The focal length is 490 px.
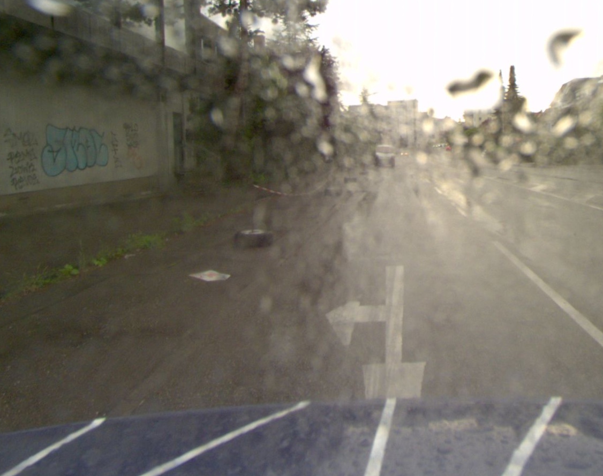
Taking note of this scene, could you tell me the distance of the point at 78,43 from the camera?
1146 cm

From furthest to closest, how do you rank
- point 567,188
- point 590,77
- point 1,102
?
point 590,77
point 567,188
point 1,102

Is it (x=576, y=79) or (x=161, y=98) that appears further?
(x=576, y=79)

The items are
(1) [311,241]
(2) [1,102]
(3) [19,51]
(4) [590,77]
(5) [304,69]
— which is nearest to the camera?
(1) [311,241]

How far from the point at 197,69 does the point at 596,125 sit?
1641 inches

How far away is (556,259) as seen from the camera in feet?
21.7

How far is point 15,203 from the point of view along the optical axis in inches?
473

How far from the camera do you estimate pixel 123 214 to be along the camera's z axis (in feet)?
42.5

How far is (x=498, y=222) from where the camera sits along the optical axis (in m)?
10.1

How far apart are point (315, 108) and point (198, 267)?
2374cm

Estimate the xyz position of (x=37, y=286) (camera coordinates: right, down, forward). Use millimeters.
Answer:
(-2904, 470, 6454)

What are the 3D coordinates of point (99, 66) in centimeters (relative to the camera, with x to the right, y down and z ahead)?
(-485, -432, 1271)

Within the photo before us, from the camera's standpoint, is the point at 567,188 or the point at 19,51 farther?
the point at 567,188

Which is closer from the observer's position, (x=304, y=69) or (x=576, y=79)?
(x=304, y=69)

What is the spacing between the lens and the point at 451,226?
1012cm

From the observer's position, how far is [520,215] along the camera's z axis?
425 inches

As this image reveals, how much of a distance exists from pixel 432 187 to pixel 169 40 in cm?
1156

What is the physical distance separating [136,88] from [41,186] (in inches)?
201

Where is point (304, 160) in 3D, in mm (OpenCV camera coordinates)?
(490, -4965, 31124)

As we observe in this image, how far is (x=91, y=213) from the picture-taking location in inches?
525

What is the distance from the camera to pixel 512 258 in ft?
22.7

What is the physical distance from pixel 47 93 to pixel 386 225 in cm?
876

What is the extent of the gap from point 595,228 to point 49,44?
1164cm
